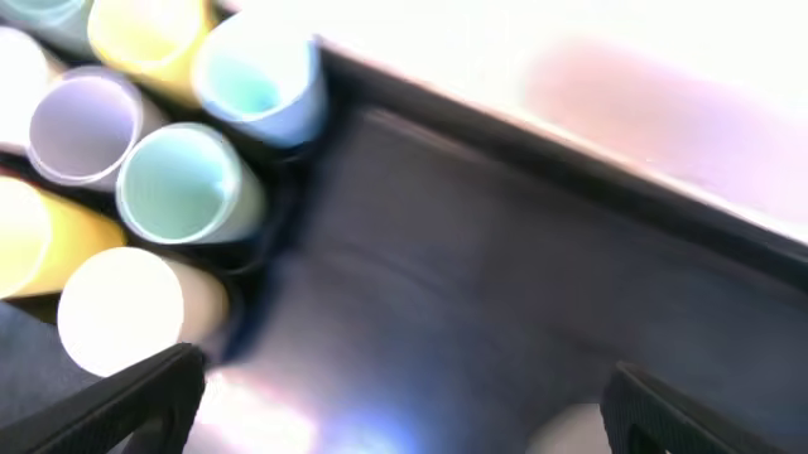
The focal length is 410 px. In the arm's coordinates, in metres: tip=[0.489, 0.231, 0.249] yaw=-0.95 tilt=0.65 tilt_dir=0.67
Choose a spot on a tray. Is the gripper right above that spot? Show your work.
Tray: at (259, 284)
Going straight down, the gripper lands at: (413, 319)
Offset right in the picture ≈ -0.124 m
Offset up in the picture ≈ 0.025 m
Picture right, in the arm's axes = (cos(yaw), sin(yaw)) = (cos(-0.95), sin(-0.95)) = (0.582, -0.813)
Picture up, in the arm's axes = (-sin(yaw), cos(yaw)) = (0.813, 0.582)
Move = offset right × picture right + offset up × picture up = -0.124 × (0.582, -0.813) + 0.025 × (0.813, 0.582) = (-0.052, 0.115) m
Target = tip + move = (0.489, 0.231) + (-0.052, 0.115) = (0.437, 0.346) m
Distance to move = √((-0.052)² + 0.115²) = 0.126 m
Lined up (within 0.02 m)? 0.126 ≥ 0.02, so no
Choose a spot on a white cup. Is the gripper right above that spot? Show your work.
White cup: at (120, 309)
Going straight down, the gripper lands at: (413, 319)
Offset right in the picture ≈ -0.177 m
Offset up in the picture ≈ 0.006 m
Picture right, in the arm's axes = (cos(yaw), sin(yaw)) = (cos(-0.95), sin(-0.95)) = (0.582, -0.813)
Picture up, in the arm's axes = (-sin(yaw), cos(yaw)) = (0.813, 0.582)
Move = offset right × picture right + offset up × picture up = -0.177 × (0.582, -0.813) + 0.006 × (0.813, 0.582) = (-0.098, 0.147) m
Target = tip + move = (0.489, 0.231) + (-0.098, 0.147) = (0.391, 0.378) m
Distance to move = √((-0.098)² + 0.147²) = 0.177 m
Lined up (within 0.02 m)? 0.177 ≥ 0.02, so no
